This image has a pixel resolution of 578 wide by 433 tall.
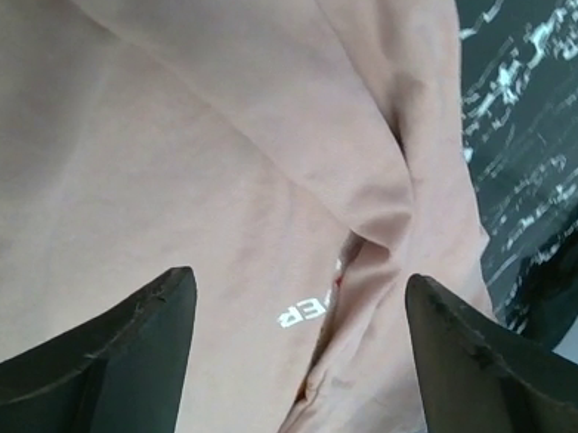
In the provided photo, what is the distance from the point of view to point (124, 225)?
208 millimetres

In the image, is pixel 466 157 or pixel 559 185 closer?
pixel 466 157

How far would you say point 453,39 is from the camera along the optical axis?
0.230 meters

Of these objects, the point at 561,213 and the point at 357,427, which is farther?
the point at 561,213

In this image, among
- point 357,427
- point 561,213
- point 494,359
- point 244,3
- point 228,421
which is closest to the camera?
point 494,359

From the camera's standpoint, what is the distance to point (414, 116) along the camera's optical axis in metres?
0.244

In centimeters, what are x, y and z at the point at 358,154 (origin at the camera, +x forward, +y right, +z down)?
(24.4, 3.0, -2.6)

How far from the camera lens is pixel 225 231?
24.2cm

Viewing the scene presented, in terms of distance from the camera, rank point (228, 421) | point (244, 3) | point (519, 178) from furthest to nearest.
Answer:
1. point (519, 178)
2. point (228, 421)
3. point (244, 3)

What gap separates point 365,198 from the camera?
0.864 ft

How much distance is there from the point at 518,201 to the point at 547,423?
0.435m

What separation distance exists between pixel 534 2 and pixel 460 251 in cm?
16.0

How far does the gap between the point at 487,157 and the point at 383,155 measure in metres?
0.158

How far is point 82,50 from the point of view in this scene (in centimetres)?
16.4

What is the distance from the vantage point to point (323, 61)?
198mm

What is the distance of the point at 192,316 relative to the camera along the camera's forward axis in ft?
0.504

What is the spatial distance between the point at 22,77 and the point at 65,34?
0.054 feet

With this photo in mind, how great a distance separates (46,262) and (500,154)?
0.307m

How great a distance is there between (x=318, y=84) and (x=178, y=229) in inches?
3.07

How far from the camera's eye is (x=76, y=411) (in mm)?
76

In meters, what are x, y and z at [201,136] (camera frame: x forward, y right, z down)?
(0.207, -0.031, -0.028)

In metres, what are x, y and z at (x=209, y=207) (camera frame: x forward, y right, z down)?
(0.229, -0.031, -0.003)

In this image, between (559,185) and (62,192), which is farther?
(559,185)
